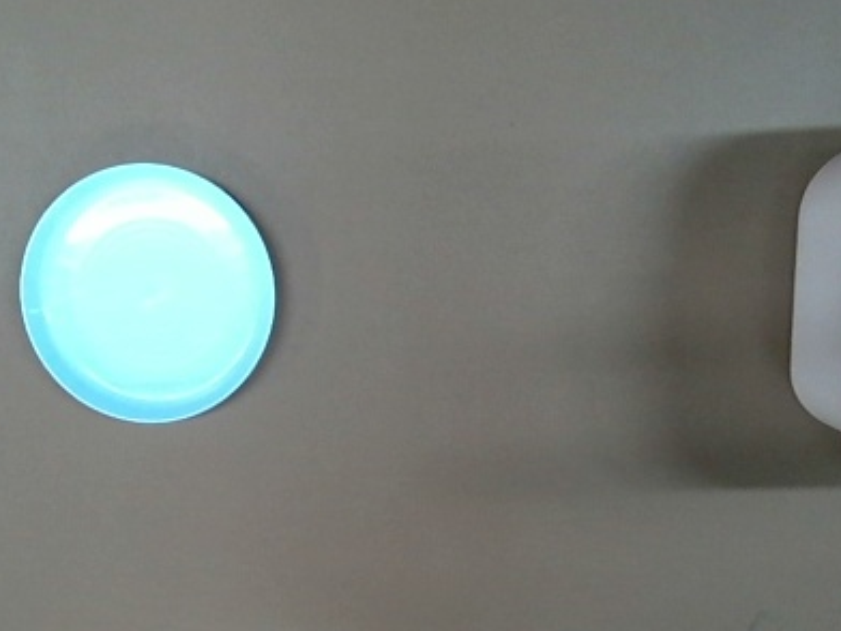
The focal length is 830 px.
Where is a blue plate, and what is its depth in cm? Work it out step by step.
Pixel: (149, 275)
Endpoints: (146, 164), (146, 421)
Span in pixels = 421 - 164 = 257 px
Real span: about 18.3 cm
Distance = focal length * real span / span in pixels = 830 * 18.3 / 257 = 59.1 cm
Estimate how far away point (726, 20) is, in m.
0.559
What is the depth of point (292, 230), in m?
0.598
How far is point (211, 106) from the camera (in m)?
0.585
